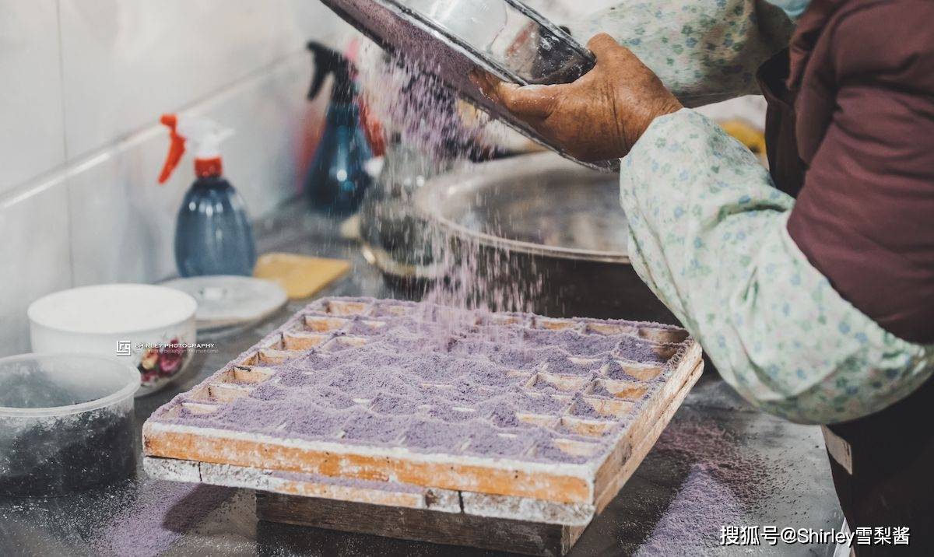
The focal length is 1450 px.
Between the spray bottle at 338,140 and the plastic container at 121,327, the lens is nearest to the plastic container.
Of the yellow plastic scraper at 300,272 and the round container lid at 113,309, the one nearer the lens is the round container lid.
